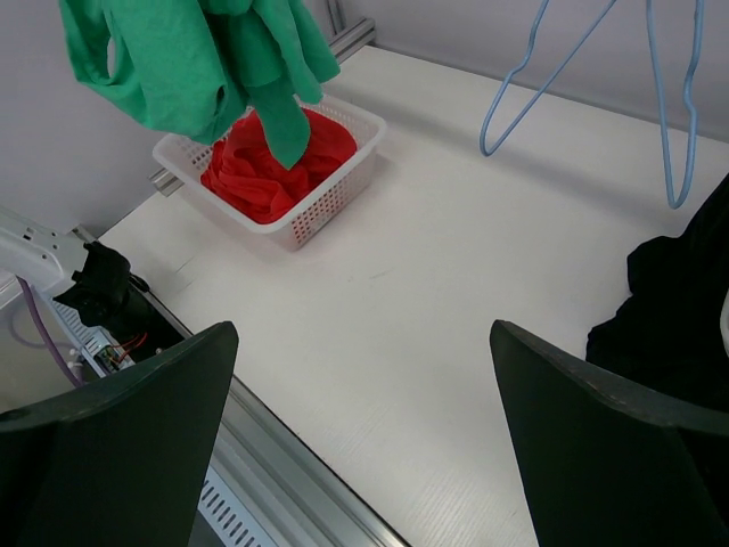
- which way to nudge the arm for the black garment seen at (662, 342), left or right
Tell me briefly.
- Right, judging by the image.
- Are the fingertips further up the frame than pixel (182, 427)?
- Yes.
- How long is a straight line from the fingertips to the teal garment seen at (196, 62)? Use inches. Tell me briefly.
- Close to 13.1 in.
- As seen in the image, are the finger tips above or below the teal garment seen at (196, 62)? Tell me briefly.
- The finger tips appear below the teal garment seen at (196, 62) in the image.
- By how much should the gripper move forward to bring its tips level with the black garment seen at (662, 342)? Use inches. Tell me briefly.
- 5.9 in more.
